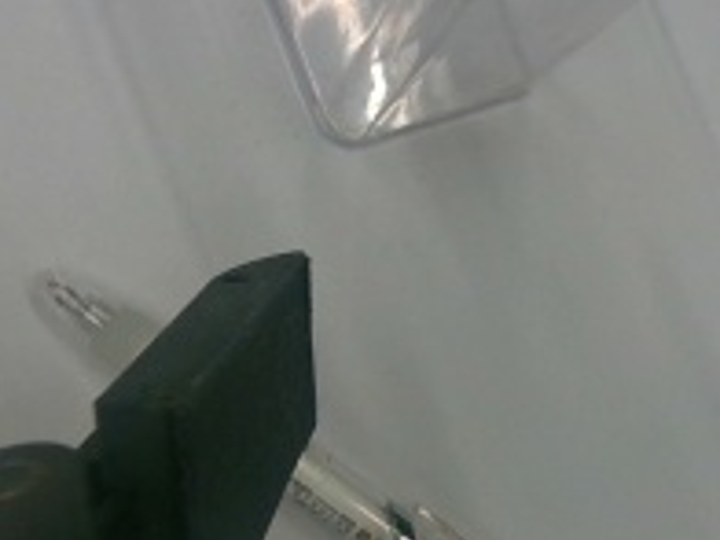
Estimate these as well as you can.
Of pixel (211, 394) and pixel (86, 163), the one nearer the lens is pixel (211, 394).
Of pixel (567, 505) and pixel (251, 420), the one nearer the lens is pixel (251, 420).
Of pixel (516, 284) and pixel (284, 413), the one nearer the lens is pixel (284, 413).
Looking through the camera, pixel (130, 27) is about 19 centimetres away.
